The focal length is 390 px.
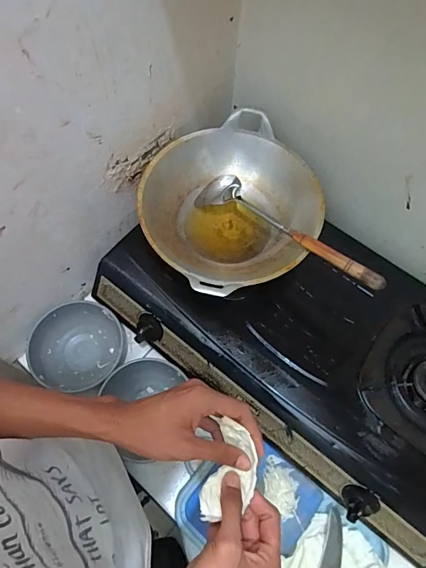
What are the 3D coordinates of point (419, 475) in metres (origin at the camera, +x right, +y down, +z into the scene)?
(0.299, 0.277, 0.573)

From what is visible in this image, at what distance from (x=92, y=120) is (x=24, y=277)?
0.26m

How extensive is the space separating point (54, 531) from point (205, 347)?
34.1cm

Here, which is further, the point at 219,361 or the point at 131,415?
the point at 219,361

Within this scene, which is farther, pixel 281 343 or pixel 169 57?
pixel 281 343

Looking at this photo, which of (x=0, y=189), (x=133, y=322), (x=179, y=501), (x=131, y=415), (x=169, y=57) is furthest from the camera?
(x=133, y=322)

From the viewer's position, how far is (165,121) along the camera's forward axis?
64.1 centimetres

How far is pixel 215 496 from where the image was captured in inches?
15.22

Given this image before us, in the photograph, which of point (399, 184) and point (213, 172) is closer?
point (399, 184)

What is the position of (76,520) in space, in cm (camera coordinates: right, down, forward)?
(-13.4, 23.2, 38.6)

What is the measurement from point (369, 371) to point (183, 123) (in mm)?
523

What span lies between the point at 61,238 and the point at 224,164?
0.31 meters

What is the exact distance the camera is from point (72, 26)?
411mm

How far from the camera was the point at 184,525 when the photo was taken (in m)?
0.62

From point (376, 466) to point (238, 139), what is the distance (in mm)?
568

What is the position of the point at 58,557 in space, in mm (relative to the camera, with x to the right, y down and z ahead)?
(-131, 233, 334)

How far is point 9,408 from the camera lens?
0.37 metres

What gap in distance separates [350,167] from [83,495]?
666mm

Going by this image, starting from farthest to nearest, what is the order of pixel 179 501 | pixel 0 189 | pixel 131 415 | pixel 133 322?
pixel 133 322, pixel 179 501, pixel 0 189, pixel 131 415

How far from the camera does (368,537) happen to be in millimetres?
629

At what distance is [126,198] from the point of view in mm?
694

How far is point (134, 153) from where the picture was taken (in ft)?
2.06

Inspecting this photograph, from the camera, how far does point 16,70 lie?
1.286ft
